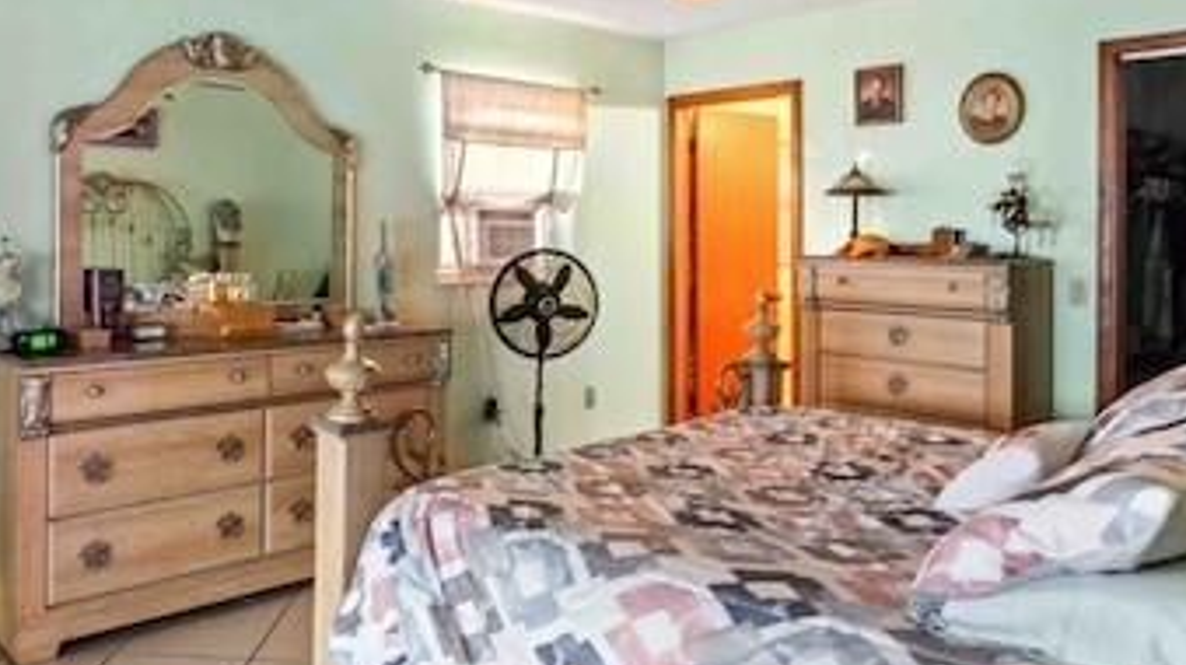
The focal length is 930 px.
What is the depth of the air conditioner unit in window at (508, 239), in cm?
439.5
